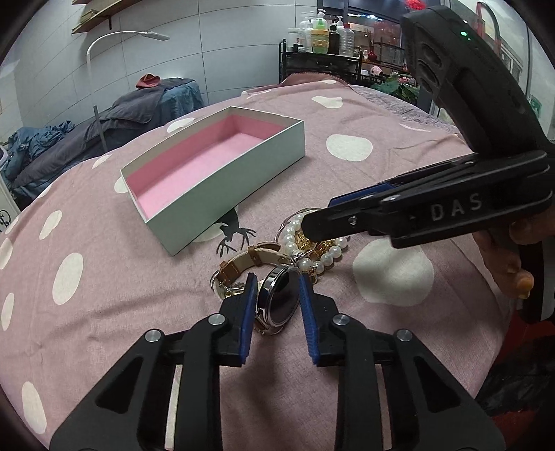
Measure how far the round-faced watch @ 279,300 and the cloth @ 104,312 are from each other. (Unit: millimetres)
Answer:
156 millimetres
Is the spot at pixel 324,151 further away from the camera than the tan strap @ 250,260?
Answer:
yes
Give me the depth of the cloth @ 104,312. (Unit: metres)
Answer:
0.128 metres
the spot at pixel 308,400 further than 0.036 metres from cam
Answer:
yes
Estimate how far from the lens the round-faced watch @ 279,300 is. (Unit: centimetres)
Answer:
11.9 centimetres
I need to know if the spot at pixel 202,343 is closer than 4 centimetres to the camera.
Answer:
no
